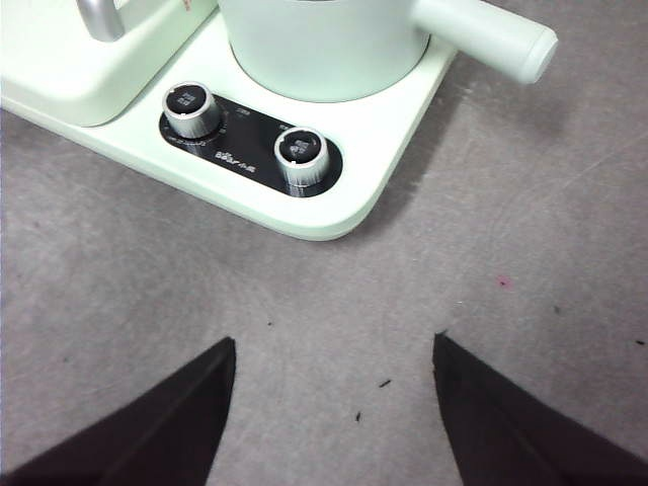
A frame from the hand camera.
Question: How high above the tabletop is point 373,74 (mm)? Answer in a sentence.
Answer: It's 75 millimetres up.

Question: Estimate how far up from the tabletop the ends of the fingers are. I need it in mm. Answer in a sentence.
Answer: The tips are 179 millimetres up.

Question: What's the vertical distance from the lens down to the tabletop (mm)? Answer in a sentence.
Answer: It's 303 millimetres up.

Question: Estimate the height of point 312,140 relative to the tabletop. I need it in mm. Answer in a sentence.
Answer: Its height is 75 millimetres.

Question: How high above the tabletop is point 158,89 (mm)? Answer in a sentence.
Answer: It's 58 millimetres up.

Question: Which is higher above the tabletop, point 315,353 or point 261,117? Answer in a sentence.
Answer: It's point 261,117.

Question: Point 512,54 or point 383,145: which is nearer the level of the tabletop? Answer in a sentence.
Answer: Point 383,145 is lower.

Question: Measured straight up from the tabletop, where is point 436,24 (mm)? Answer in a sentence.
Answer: Its height is 108 millimetres.

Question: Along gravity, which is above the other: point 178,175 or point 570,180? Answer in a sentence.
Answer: Point 178,175 is higher.

